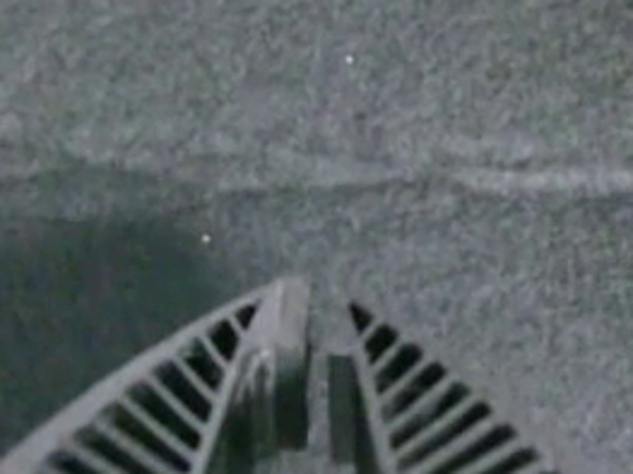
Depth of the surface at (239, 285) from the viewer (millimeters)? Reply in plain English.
The depth of the surface at (239, 285) is 160 millimetres.
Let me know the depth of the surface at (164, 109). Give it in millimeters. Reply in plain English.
The surface at (164, 109) is at a depth of 165 millimetres.
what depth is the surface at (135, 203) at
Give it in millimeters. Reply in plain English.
The surface at (135, 203) sits 162 millimetres from the camera.
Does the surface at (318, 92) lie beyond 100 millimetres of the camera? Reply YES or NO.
YES
